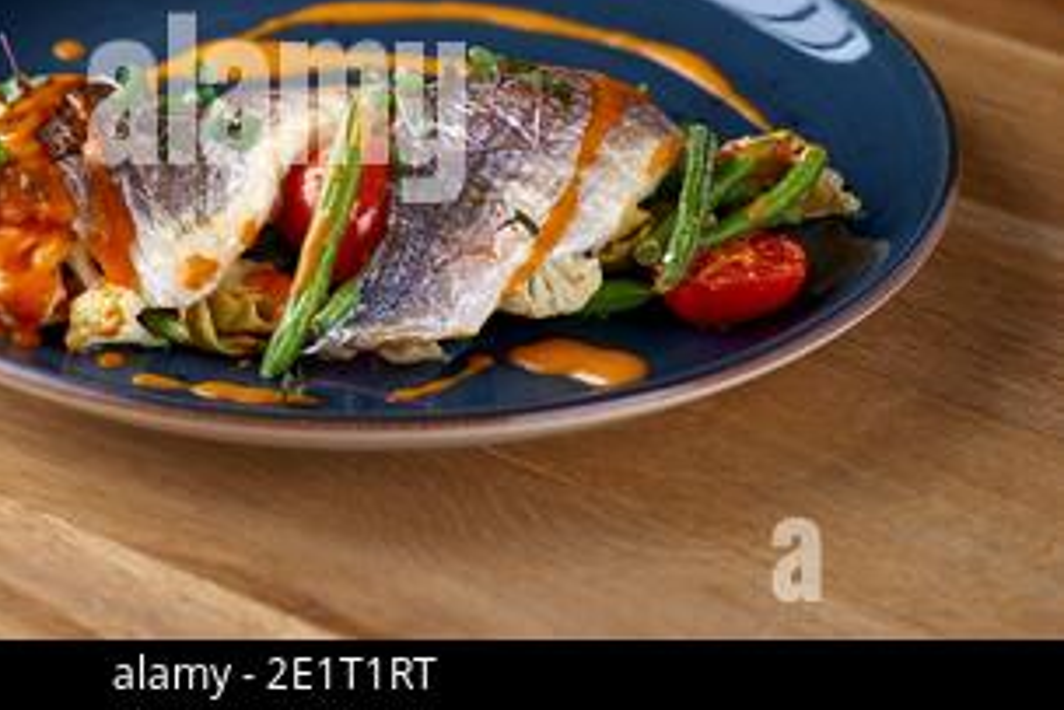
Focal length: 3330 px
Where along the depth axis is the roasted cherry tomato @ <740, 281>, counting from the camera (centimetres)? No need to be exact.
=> 71 centimetres
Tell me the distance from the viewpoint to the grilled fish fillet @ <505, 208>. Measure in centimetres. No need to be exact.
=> 71 centimetres
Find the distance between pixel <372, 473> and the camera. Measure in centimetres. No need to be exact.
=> 69 centimetres
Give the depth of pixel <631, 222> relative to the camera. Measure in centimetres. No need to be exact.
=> 73 centimetres
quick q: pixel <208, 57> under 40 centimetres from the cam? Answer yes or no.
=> no
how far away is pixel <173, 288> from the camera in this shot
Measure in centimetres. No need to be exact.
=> 70 centimetres
